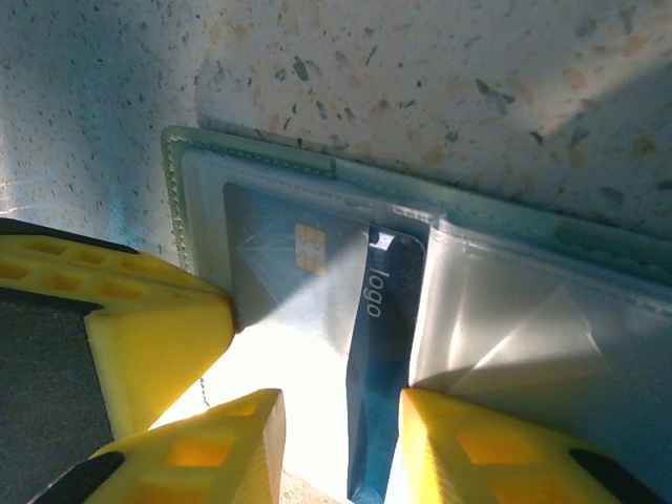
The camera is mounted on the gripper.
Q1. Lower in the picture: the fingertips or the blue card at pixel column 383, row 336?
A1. the fingertips

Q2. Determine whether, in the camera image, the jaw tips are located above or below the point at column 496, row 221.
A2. below

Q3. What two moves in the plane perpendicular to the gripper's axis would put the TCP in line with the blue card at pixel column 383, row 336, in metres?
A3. 0.008 m right and 0.018 m up

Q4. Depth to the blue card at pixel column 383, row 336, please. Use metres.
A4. roughly 0.088 m

